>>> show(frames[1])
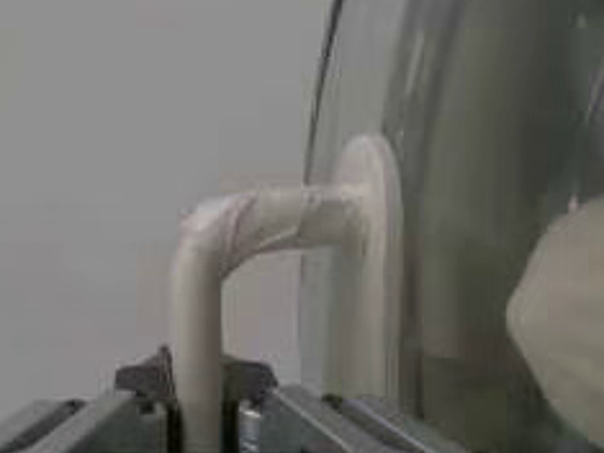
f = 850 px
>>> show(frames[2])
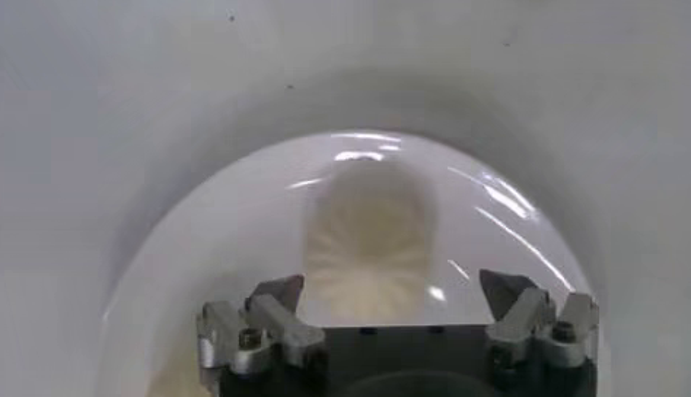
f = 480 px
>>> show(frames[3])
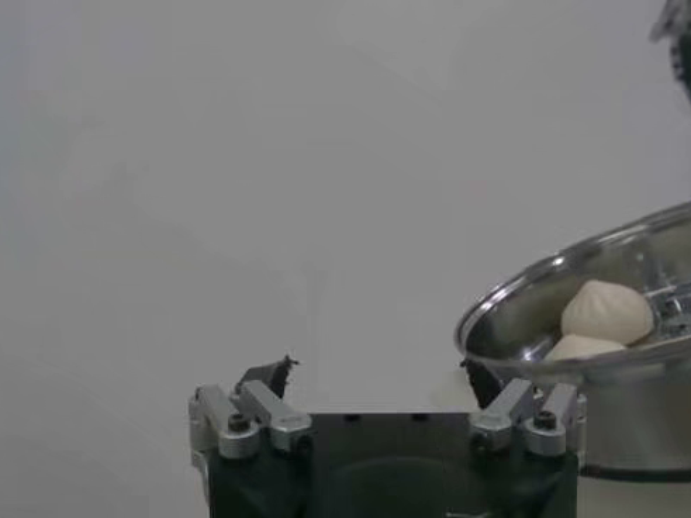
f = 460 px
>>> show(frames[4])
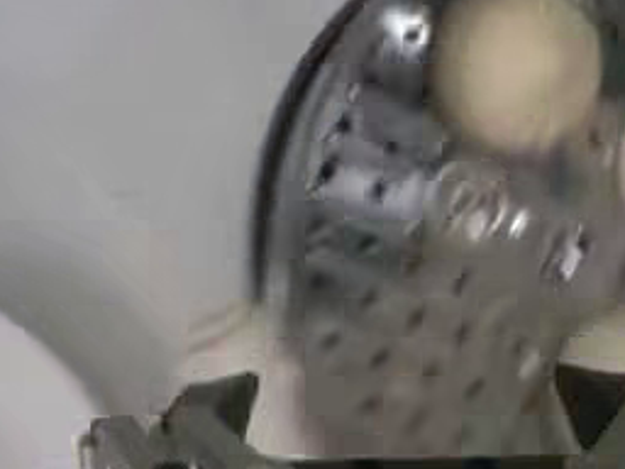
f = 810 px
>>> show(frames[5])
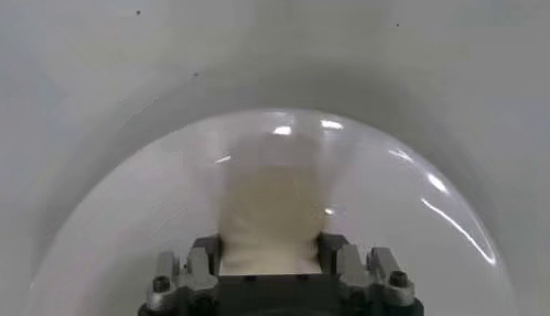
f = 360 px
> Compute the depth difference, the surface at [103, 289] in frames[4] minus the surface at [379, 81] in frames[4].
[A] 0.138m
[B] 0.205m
[A] 0.138m
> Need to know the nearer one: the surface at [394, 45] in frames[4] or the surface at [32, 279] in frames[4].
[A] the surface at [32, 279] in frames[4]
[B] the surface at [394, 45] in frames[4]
[B] the surface at [394, 45] in frames[4]
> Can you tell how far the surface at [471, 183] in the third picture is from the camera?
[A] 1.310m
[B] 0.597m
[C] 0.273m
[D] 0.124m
[B] 0.597m
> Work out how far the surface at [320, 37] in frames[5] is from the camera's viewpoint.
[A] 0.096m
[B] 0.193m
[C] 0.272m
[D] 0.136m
[C] 0.272m
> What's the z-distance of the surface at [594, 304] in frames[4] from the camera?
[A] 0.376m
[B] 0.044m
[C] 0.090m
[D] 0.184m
[A] 0.376m
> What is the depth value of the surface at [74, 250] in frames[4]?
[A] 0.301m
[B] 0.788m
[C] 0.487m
[C] 0.487m
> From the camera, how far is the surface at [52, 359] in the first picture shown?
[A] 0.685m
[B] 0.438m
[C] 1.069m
[B] 0.438m
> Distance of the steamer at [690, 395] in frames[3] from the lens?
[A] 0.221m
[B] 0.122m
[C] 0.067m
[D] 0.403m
[A] 0.221m
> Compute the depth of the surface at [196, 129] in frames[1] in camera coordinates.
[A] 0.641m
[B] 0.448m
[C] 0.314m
[B] 0.448m
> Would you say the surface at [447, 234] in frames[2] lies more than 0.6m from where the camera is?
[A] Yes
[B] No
[B] No
